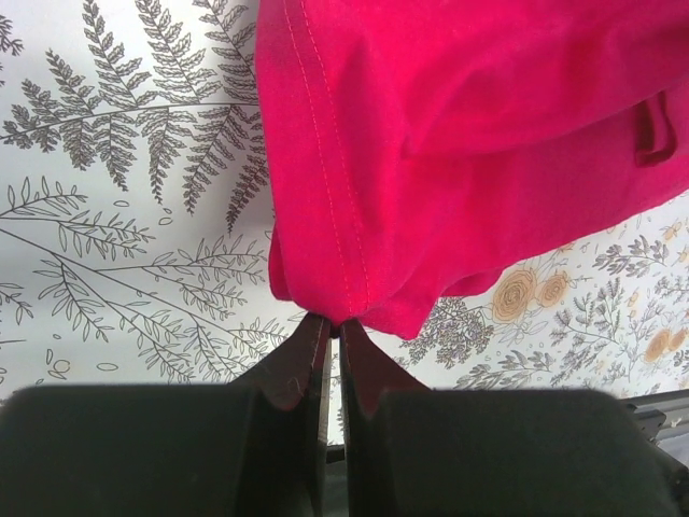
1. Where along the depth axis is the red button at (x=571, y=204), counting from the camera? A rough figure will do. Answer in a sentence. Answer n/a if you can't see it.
n/a
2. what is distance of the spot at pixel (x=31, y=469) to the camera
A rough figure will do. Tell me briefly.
Looks like 0.03 m.
